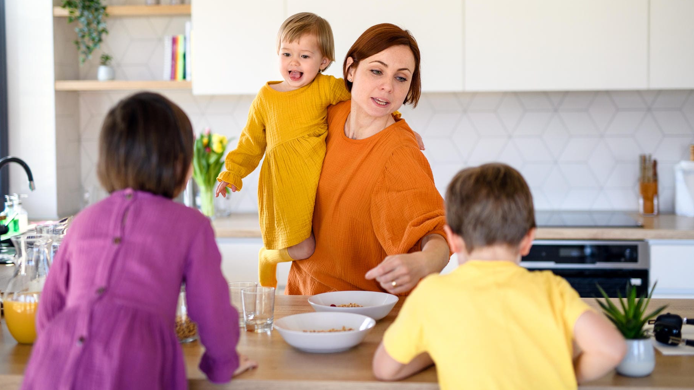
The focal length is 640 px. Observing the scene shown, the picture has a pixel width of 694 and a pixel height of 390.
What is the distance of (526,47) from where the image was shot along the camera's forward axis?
292 centimetres

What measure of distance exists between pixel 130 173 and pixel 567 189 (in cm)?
273

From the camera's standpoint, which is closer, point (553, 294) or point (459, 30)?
point (553, 294)

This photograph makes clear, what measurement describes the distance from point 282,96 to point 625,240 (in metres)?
1.73

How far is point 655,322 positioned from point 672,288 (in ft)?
5.36

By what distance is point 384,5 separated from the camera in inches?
116

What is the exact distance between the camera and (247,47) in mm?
3030

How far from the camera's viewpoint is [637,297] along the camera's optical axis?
107 inches

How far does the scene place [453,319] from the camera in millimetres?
1035

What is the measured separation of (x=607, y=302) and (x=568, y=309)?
1.03ft

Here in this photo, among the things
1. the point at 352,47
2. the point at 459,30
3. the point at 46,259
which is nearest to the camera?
the point at 46,259

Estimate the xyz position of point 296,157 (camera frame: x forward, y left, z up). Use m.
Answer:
(1.83, 0.14, 0.11)

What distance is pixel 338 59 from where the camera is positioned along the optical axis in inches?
118

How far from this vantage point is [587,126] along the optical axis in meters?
3.32

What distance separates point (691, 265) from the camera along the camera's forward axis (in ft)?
9.04

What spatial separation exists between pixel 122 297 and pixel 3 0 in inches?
111

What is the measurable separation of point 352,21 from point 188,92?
3.52ft

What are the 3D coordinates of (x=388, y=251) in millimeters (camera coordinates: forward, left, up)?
(1634, -105, -143)

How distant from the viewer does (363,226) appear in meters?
1.73

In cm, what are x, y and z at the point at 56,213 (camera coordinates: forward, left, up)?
(334, 151, -10)

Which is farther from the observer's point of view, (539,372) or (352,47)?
(352,47)

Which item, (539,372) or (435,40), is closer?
(539,372)

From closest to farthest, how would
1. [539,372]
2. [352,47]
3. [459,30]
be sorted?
1. [539,372]
2. [352,47]
3. [459,30]
